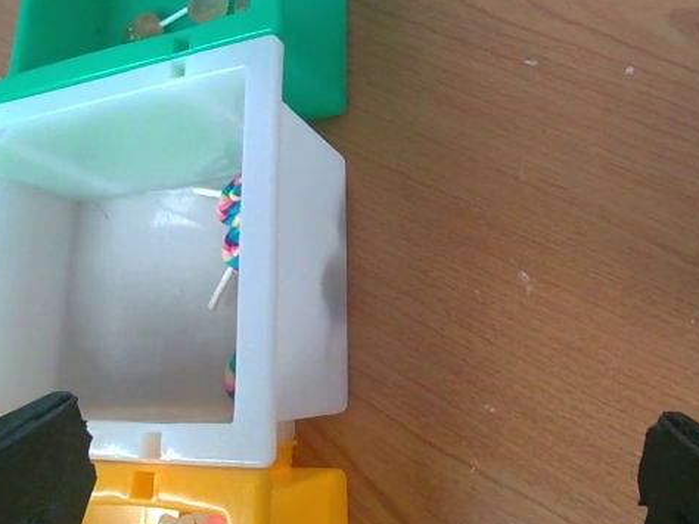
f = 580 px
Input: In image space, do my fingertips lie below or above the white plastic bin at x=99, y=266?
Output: Below.
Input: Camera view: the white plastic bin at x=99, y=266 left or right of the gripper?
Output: Left.
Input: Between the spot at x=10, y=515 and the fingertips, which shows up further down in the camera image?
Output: The spot at x=10, y=515.
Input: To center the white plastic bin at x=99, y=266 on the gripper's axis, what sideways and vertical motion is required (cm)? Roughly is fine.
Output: Left 13 centimetres and down 6 centimetres.
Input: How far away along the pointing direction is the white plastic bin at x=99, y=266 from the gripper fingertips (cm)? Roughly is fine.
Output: 17 centimetres.
